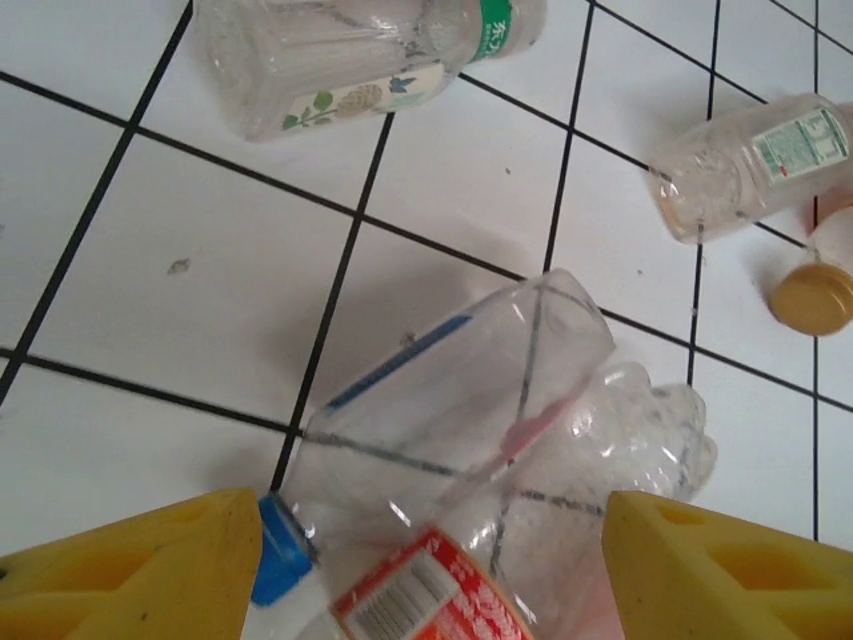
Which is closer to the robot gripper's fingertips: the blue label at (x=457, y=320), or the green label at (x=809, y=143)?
blue label
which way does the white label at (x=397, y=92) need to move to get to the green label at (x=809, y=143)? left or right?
right
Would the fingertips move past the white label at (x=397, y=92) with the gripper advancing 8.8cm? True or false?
false
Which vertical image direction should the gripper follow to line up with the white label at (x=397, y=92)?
up
